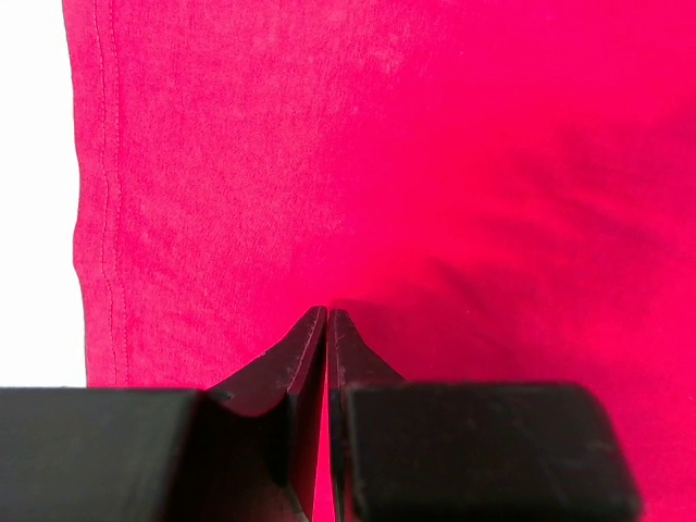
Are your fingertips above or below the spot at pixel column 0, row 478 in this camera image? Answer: In the camera image, the fingertips are above the spot at pixel column 0, row 478.
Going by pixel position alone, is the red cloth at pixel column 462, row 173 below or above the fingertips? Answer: The red cloth at pixel column 462, row 173 appears above the fingertips in the image.
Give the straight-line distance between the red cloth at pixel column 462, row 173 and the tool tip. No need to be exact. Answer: My estimate: 7 cm.
